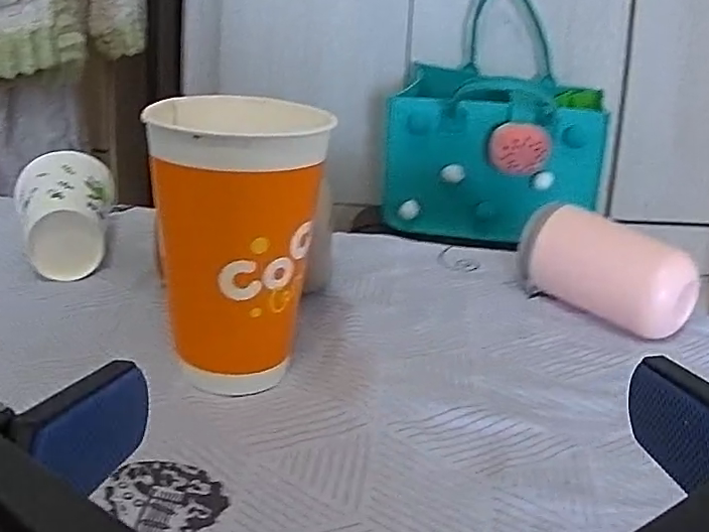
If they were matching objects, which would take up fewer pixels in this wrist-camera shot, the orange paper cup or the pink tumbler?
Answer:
the pink tumbler
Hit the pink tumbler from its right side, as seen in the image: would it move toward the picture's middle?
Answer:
yes
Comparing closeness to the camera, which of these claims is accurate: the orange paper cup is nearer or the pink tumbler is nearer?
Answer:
the orange paper cup is nearer
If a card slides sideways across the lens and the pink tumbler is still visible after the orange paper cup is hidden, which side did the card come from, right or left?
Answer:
left
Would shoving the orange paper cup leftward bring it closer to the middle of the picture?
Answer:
no
